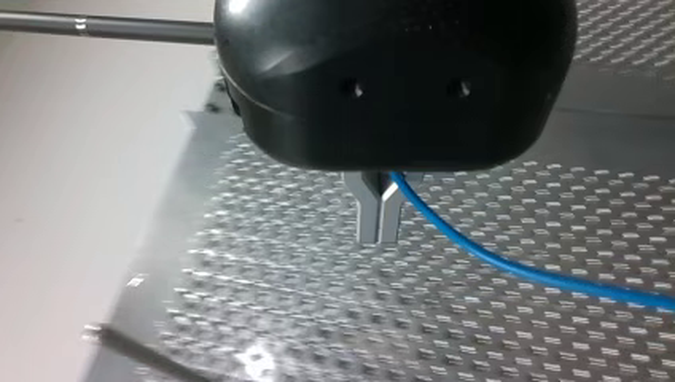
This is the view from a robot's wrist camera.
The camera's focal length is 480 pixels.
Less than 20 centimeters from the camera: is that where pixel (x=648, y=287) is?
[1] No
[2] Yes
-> [1] No
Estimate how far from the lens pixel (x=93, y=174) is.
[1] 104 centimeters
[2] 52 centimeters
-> [2] 52 centimeters
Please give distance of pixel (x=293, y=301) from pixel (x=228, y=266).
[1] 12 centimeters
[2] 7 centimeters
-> [2] 7 centimeters
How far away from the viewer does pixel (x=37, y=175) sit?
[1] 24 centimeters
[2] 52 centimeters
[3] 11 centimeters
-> [2] 52 centimeters
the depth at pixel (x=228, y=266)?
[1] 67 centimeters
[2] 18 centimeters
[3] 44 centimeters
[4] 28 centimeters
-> [3] 44 centimeters
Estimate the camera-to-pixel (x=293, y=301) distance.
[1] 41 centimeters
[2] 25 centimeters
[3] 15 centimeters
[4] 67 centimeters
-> [1] 41 centimeters
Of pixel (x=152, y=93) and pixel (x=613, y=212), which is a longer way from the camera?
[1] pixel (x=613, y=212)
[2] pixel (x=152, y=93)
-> [2] pixel (x=152, y=93)
